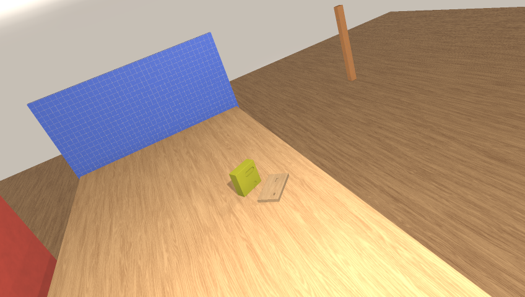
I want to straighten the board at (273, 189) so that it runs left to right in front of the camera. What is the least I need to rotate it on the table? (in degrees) approximately 72 deg
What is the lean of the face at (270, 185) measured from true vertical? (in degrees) approximately 90 deg
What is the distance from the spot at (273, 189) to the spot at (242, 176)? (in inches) approximately 4.7 inches
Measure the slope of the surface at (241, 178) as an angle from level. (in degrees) approximately 90 deg
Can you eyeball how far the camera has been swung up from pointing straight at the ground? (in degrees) approximately 63 deg
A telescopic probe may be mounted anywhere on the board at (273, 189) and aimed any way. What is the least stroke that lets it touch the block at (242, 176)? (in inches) approximately 1.1 inches
